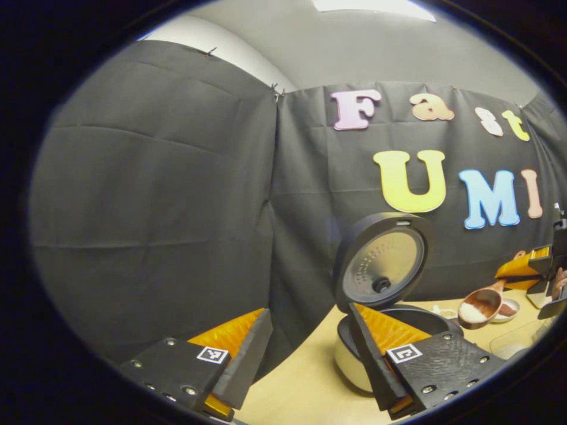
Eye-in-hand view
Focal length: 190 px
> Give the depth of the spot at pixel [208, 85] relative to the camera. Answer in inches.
27.2 inches
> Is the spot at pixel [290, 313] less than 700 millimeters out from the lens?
No
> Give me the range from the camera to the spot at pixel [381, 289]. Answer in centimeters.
35.7 centimeters
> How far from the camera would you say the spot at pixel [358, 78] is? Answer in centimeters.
206.8 centimeters
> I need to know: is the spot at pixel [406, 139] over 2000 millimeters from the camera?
No
